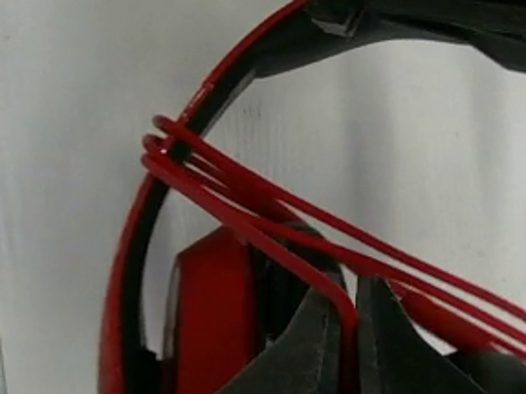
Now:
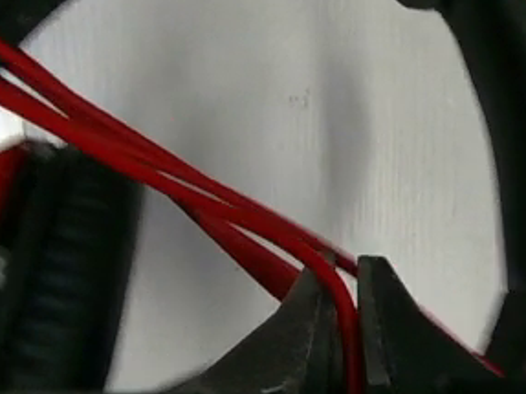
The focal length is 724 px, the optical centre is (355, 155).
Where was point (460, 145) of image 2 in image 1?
[398, 138]
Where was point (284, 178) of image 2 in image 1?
hidden
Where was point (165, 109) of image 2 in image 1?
[122, 120]
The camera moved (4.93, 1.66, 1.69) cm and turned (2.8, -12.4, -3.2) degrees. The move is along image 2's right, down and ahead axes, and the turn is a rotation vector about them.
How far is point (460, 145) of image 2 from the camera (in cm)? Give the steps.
Match in image 1: (398, 138)
Lens distortion: small
Corrected for the turn = (398, 138) rotated by (-2.8, 12.4, 3.2) degrees = (560, 181)
Shift in x = 560 - 460 = 100 px
Pixels from centre = 560 - 355 = 205 px
Depth = (focal length × move right - pixels from centre × move ahead) / shift = (724 × 4.93 - 205 × 1.69) / 100 = (3569.32 - 346.45) / 100 = 3222.87 / 100 = 32.2 cm
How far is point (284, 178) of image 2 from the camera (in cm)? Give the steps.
Match in image 1: hidden, so can't triangulate
Depth ≈ 31.2 cm
